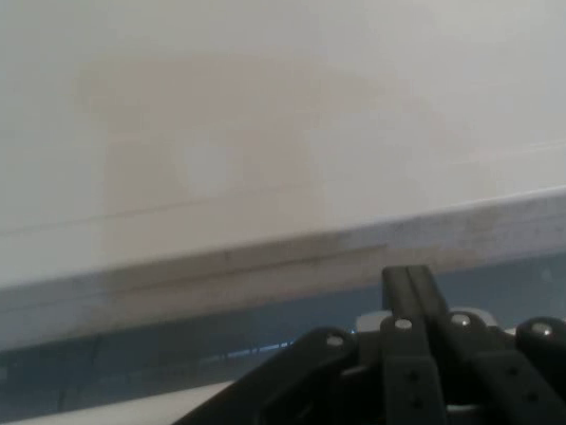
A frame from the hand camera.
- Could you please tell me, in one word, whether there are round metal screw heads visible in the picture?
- Yes
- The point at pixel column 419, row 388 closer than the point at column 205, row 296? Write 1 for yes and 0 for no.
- 1
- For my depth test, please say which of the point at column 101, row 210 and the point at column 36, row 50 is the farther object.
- The point at column 36, row 50
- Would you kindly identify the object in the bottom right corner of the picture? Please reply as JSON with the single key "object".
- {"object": "black robotic gripper"}
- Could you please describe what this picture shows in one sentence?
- A black mechanical gripper reaches in from the lower right, in front of a pale, off-white surface with a faint beige patch and a blue-grey band running below its edge.
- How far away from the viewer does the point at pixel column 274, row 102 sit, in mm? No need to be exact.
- 244 mm
